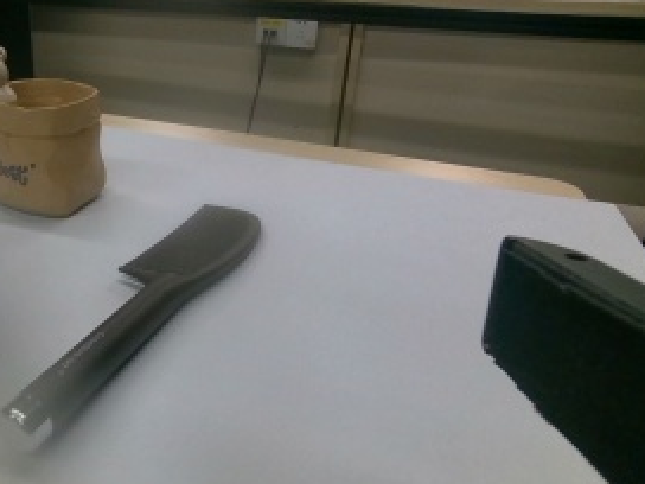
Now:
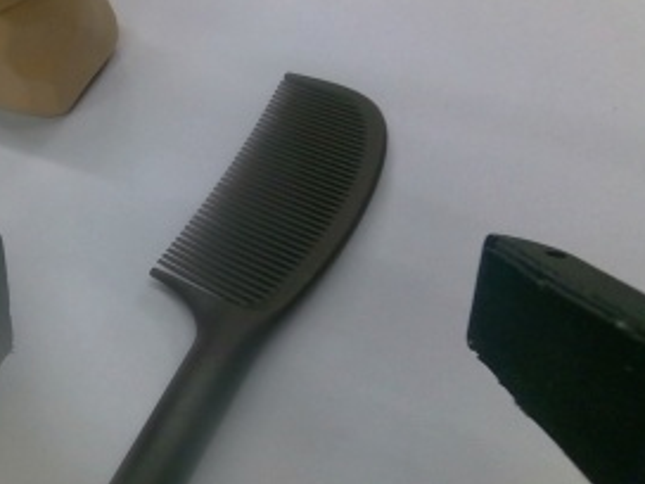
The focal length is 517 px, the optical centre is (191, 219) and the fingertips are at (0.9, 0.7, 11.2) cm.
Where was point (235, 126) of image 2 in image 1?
[173, 222]
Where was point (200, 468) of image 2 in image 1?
[140, 356]
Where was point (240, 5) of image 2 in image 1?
[178, 181]
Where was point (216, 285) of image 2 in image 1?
[157, 268]
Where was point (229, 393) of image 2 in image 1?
[162, 315]
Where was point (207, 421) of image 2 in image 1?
[147, 321]
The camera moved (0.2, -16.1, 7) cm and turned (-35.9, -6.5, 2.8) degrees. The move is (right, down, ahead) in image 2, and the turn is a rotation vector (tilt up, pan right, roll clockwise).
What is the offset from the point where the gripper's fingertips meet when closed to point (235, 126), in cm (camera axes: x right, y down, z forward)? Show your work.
In image 1: (173, 222)
Lens distortion: small
With the camera's turn undone = (173, 222) rotated by (35.9, 6.5, -2.8) degrees = (227, -152)
Shift in y = -152 − 126 = -278 px
Pixels from centre = -152 − 219 = -371 px
Depth = (focal length × move down − pixels from centre × move ahead) ÷ shift = (517 × (-16.1) − (-371) × 7) ÷ (-278) = (-8323.7 − (-2597)) ÷ (-278) = -5726.7 ÷ (-278) = 20.6 cm
Right of the camera = (x − centre x) × depth ÷ focal length = (235 − 191) × 20.6 ÷ 517 = 1.8 cm
Down from the camera = (y − centre y) × depth ÷ focal length = (126 − 219) × 20.6 ÷ 517 = -3.7 cm
Offset = (right, down, depth) − fingertips = (1.8, -3.7, 20.6) − (0.9, 0.7, 11.2) = (0.9, -4.4, 9.4) cm
Between the fingers? no
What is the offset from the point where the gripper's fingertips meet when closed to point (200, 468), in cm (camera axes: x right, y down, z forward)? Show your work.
In image 1: (140, 356)
Lens distortion: small
With the camera's turn undone = (140, 356) rotated by (35.9, 6.5, -2.8) degrees = (199, 21)
Shift in y = 21 − 468 = -447 px
Pixels from centre = 21 − 219 = -198 px
Depth = (focal length × move down − pixels from centre × move ahead) ÷ shift = (517 × (-16.1) − (-198) × 7) ÷ (-447) = (-8323.7 − (-1386)) ÷ (-447) = -6937.7 ÷ (-447) = 15.5 cm
Right of the camera = (x − centre x) × depth ÷ focal length = (200 − 191) × 15.5 ÷ 517 = 0.3 cm
Down from the camera = (y − centre y) × depth ÷ focal length = (468 − 219) × 15.5 ÷ 517 = 7.5 cm
Offset = (right, down, depth) − fingertips = (0.3, 7.5, 15.5) − (0.9, 0.7, 11.2) = (-0.6, 6.8, 4.3) cm
Between the fingers? no
